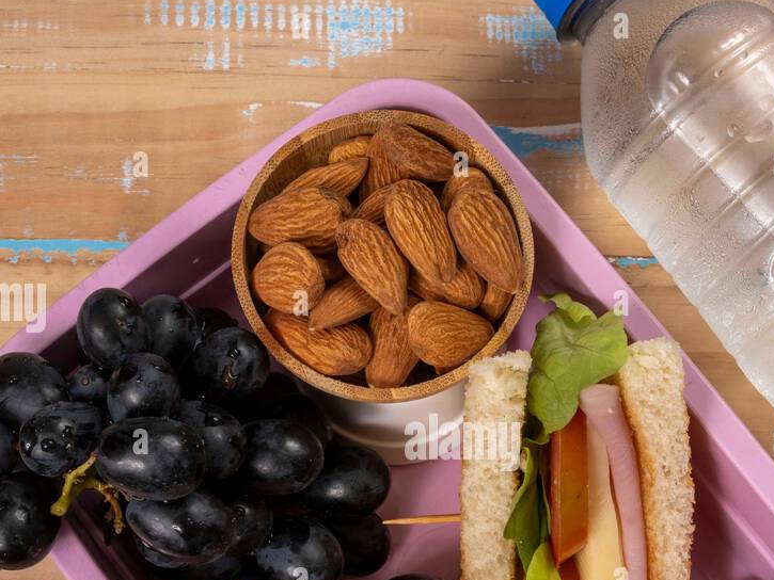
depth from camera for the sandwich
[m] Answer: 0.391 meters
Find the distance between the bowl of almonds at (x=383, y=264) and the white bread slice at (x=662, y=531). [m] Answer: 0.099 meters
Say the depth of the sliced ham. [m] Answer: 0.396 meters
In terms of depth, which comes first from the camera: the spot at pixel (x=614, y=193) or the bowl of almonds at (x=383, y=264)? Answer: the bowl of almonds at (x=383, y=264)
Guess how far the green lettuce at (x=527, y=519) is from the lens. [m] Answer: 0.393 meters
